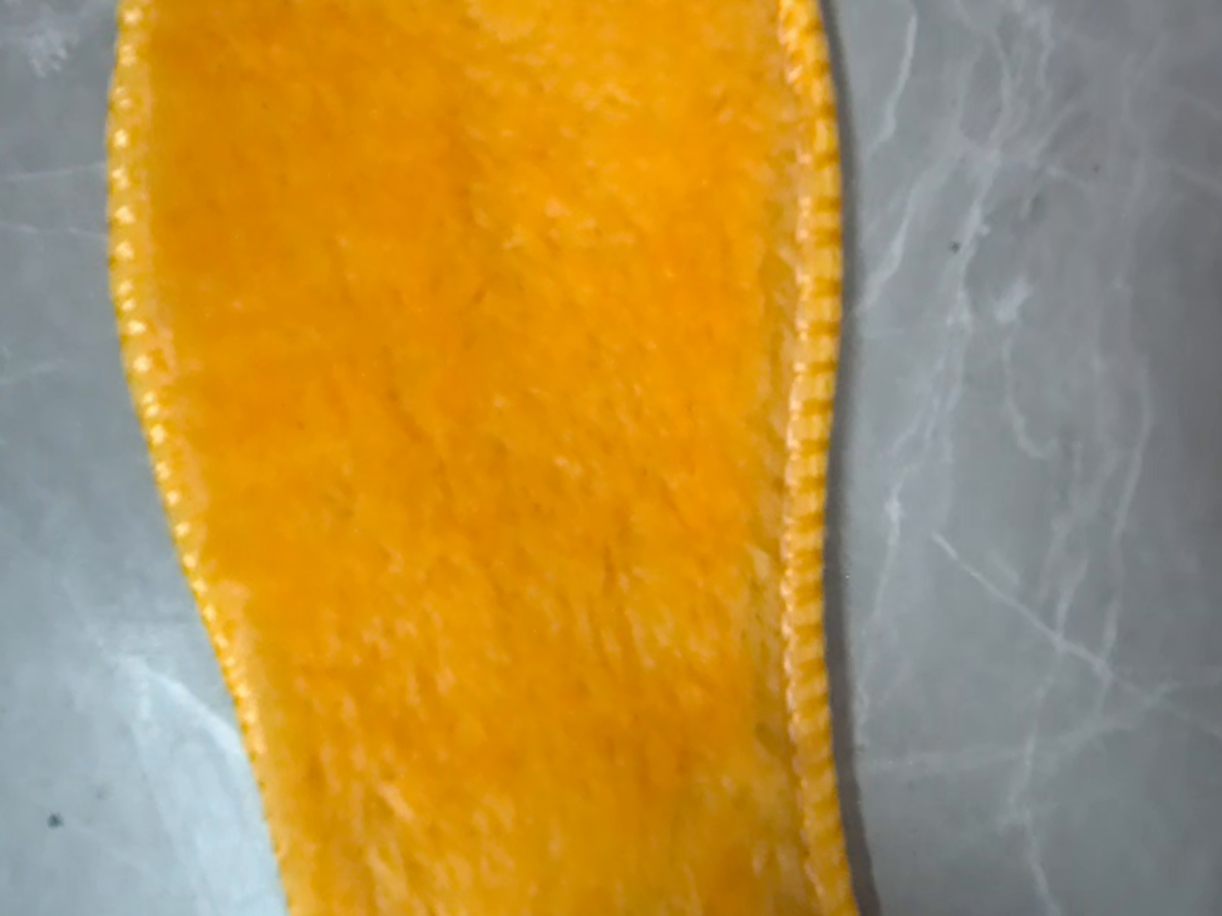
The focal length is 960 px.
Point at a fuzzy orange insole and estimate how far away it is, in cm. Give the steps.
Pixel: (478, 185)
Endpoints: (181, 547), (822, 488)
Size in the image = √((822 − 181)² + (547 − 488)²) = 644 px
Actual size ≈ 6.9 cm
Depth = focal length × actual size / size in the image = 960 × 6.9 / 644 = 10.3 cm
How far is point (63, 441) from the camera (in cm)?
10.7
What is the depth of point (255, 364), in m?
0.104
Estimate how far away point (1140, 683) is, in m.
0.103
